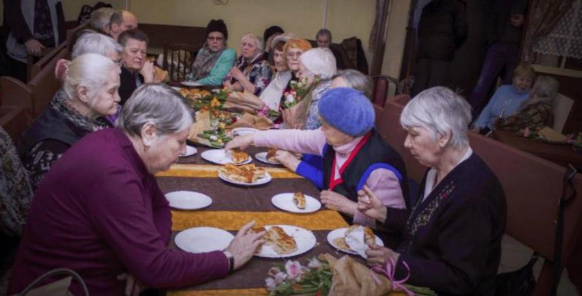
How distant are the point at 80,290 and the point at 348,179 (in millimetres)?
1337

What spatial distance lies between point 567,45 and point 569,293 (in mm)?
4367

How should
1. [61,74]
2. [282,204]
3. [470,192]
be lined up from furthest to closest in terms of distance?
1. [61,74]
2. [282,204]
3. [470,192]

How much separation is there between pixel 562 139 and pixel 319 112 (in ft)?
9.71

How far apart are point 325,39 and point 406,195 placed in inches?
198

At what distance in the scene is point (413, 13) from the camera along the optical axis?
25.4ft

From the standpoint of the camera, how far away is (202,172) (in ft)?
8.11

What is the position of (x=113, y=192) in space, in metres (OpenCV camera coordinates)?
(-0.52, 0.13, 1.40)

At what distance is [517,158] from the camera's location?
2.16 m

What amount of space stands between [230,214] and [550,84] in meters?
4.30

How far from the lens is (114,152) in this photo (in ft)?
4.82

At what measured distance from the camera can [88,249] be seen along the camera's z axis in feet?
4.92

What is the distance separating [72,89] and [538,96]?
4.67 metres

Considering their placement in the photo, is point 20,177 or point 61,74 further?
point 61,74

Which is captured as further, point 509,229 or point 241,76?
point 241,76

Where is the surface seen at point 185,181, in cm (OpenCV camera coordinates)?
(-51, 16, 231)

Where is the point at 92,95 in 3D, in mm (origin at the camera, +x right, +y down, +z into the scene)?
(-899, -240, 2188)

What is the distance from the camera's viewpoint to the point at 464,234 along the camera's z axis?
5.47 ft

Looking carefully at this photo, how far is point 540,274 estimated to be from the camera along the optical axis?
2.04 metres

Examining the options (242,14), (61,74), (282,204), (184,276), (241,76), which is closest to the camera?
(184,276)

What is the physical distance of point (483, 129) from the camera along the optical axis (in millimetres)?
5648

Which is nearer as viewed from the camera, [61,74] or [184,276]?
[184,276]

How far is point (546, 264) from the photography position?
201cm
